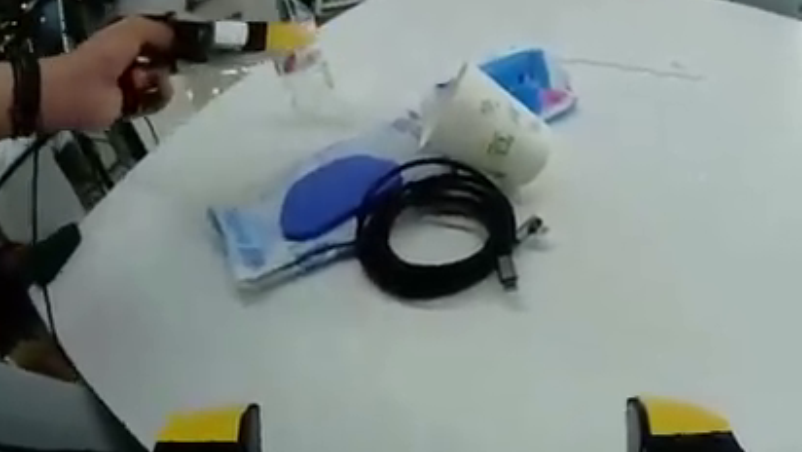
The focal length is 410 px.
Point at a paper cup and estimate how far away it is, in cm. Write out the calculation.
Location: (479, 123)
Endpoints: (467, 163), (514, 100)
Size in the image = sqrt((514 - 467)**2 + (163 - 100)**2) = 79 px
True size ~ 5.5 cm
Depth = focal length * true size / size in the image = 410 * 5.5 / 79 = 28.5 cm
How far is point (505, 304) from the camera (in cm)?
24.1
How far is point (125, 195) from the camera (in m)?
0.436
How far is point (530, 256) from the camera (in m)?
0.266
